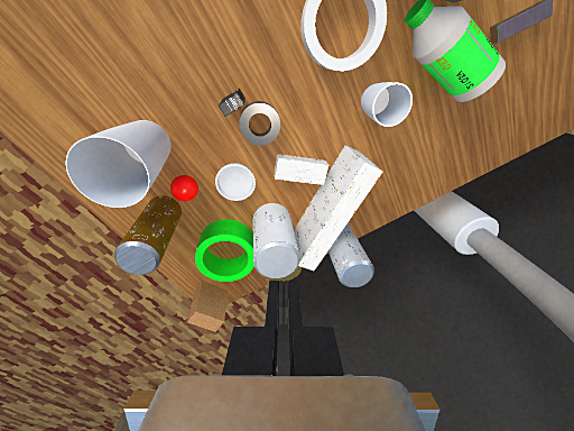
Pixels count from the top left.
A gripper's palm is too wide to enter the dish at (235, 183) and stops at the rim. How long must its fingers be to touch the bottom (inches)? 0.4
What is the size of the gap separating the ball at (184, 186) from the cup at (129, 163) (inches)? 1.0
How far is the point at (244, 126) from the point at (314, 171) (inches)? 4.9
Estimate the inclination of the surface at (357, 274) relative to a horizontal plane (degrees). 0
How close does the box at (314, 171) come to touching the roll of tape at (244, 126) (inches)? 1.0
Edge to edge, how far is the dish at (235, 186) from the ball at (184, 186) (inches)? 1.0
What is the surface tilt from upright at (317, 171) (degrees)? 90
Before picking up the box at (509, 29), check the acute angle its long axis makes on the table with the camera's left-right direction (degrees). 25
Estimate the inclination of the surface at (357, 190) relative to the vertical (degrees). 90
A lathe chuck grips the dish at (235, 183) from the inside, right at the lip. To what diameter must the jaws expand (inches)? 2.2
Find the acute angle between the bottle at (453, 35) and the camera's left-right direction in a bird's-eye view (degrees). 35
